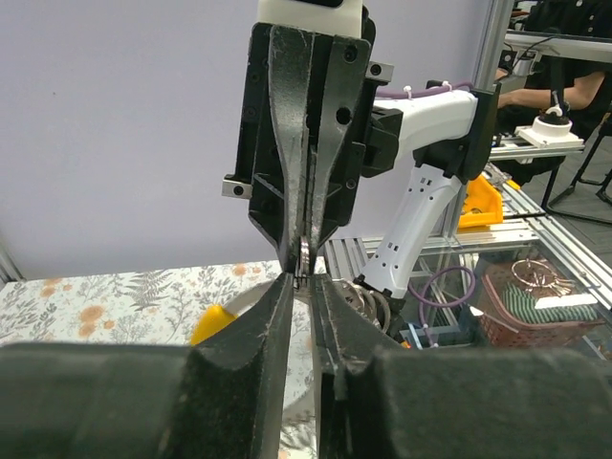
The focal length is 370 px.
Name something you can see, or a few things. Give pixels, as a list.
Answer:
- keyring (304, 258)

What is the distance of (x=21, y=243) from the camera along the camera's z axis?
817 millimetres

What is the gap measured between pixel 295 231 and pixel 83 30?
2.200ft

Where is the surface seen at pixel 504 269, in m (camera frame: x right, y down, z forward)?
(0.422, 0.075, 0.795)

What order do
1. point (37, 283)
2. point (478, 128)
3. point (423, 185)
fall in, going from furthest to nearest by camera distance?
1. point (37, 283)
2. point (423, 185)
3. point (478, 128)

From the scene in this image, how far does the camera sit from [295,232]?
0.492 ft

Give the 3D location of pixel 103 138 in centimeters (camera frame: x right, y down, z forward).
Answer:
(-39.1, -18.4, 70.5)

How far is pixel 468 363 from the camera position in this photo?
0.107 ft

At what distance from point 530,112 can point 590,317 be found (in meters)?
0.939

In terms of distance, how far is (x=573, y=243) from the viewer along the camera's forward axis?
2.813 ft

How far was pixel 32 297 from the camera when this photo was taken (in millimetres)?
773

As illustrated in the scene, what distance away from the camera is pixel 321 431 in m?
0.065

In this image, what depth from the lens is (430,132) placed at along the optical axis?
42.6 cm

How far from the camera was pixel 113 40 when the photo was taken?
2.017 ft

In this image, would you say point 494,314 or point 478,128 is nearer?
point 478,128

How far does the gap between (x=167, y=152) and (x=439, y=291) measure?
61.1 centimetres

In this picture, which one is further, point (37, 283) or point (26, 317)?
point (37, 283)

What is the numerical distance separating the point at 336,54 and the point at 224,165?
2.001 feet
